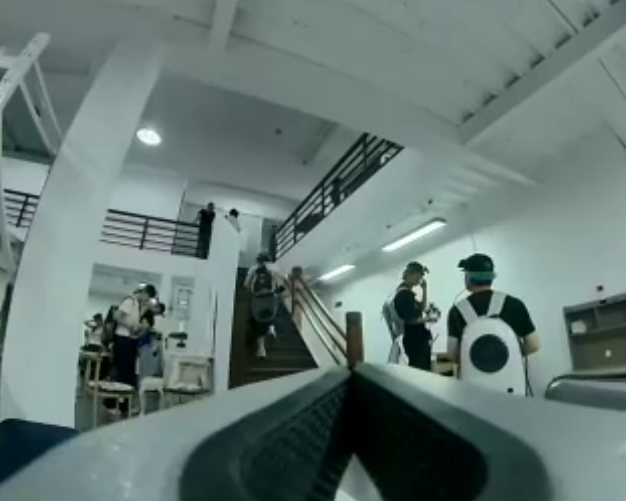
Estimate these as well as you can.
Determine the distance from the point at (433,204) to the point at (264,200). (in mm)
I'd say 4395 millimeters.
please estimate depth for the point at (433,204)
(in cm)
About 365.1 centimeters from the camera.
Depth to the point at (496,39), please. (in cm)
Somewhere near 145.6 centimeters.
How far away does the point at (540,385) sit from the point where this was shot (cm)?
I'd say 242.0 centimeters.
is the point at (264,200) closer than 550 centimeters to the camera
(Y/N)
N.
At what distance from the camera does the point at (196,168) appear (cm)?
657.4 centimeters or so.
